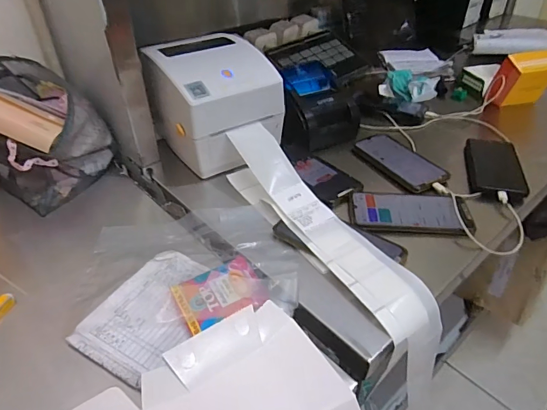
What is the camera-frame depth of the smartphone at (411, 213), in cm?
60.0
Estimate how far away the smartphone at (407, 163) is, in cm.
72.4
